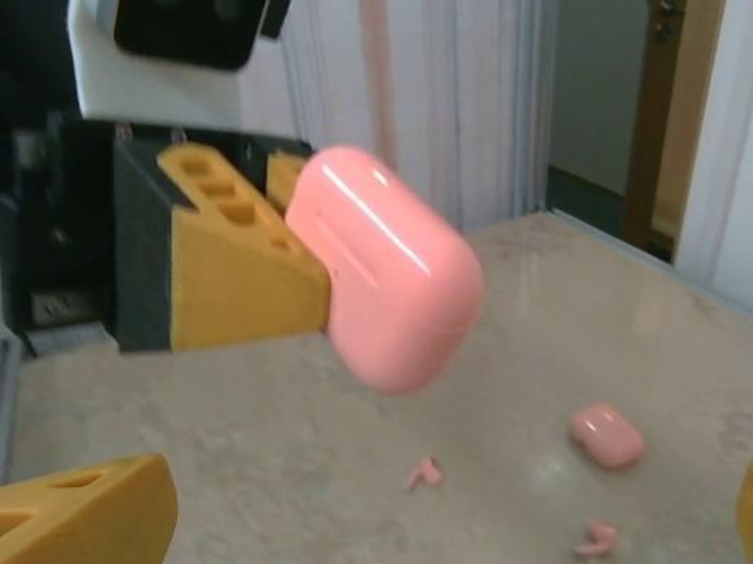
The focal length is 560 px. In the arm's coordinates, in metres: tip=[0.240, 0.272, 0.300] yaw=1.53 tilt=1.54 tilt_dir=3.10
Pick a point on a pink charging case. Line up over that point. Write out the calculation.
Pink charging case: pixel (405, 276)
Going straight down, the gripper lands: below the picture
Offset right in the picture ≈ -0.011 m
Offset up in the picture ≈ 0.038 m
Picture right, in the arm's axes = (cos(yaw), sin(yaw)) = (cos(1.53), sin(1.53)) = (0.041, 0.999)
Picture up, in the arm's axes = (-sin(yaw), cos(yaw)) = (-0.999, 0.041)
Move = offset right · picture right + offset up · picture up = -0.011 · (0.041, 0.999) + 0.038 · (-0.999, 0.041) = (-0.038, -0.009) m
New position = tip + move = (0.240, 0.272) + (-0.038, -0.009) = (0.202, 0.263) m
Length of the move = √((-0.038)² + (-0.009)²) = 0.039 m
Lined up before moving (within 0.02 m)? 0.039 ≥ 0.02, so no
